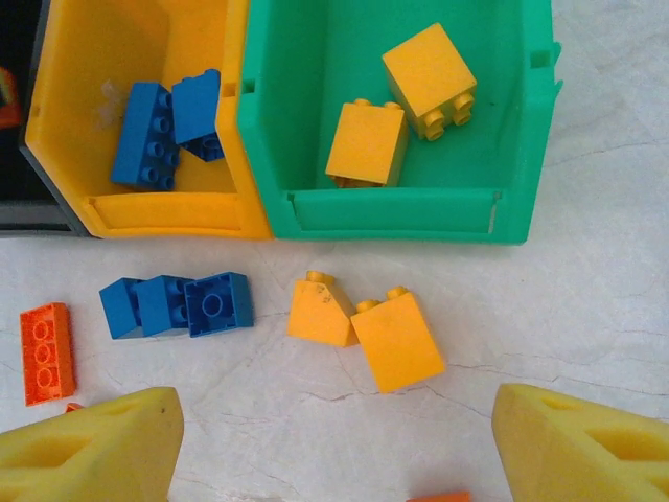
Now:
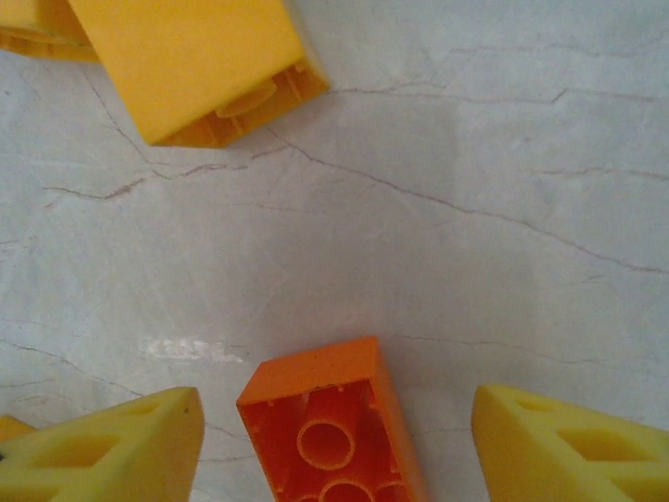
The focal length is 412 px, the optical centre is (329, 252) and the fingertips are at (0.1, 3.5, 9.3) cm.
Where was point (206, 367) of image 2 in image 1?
[372, 499]
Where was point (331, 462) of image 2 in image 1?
out of view
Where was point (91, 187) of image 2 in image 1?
[325, 394]
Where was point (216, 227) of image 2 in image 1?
[386, 422]
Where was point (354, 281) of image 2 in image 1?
[457, 459]
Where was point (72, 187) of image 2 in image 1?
[315, 393]
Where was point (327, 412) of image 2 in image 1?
out of view
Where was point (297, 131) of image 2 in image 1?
[430, 380]
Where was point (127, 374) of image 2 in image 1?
[325, 500]
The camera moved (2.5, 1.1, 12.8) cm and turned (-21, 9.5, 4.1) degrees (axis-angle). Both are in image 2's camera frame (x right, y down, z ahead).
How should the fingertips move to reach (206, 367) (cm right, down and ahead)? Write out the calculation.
Match in image 1: (372, 499)
Lens distortion: small
Without the rotation = (372, 499) rotated by (21, -9.5, -4.1) degrees = (312, 323)
Parallax in x = 312 - 206 = 106 px
Pixels from centre = 312 - 329 = -17 px
Depth = (focal length * move right - pixels from centre * move ahead) / parallax = (412 * 2.5 - (-17) * 12.8) / 106 = (1030 - (-217.6)) / 106 = 1247.6 / 106 = 11.8 cm
Right of the camera = (x - centre x) * depth / focal length = (206 - 329) * 11.8 / 412 = -3.5 cm
Down from the camera = (y - centre y) * depth / focal length = (367 - 252) * 11.8 / 412 = 3.3 cm
From the fingertips = (right, down, depth) - fingertips = (-3.5, 3.3, 11.8) - (0.1, 3.5, 9.3) = (-3.6, -0.2, 2.5) cm
Would closing now pinch that exact spot? no
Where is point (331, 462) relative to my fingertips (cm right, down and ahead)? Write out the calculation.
Match in image 1: out of view, so can't triangulate
Estimated depth ≈ 9.2 cm
Right of the camera = (x - centre x) * depth / focal length = (331 - 329) * 9.2 / 412 = 0.0 cm
Down from the camera = (y - centre y) * depth / focal length = (462 - 252) * 9.2 / 412 = 4.7 cm
From the fingertips = (right, down, depth) - fingertips = (0.0, 4.7, 9.2) - (0.1, 3.5, 9.3) = (-0.1, 1.2, -0.1) cm
Would closing now pinch that exact spot? maybe
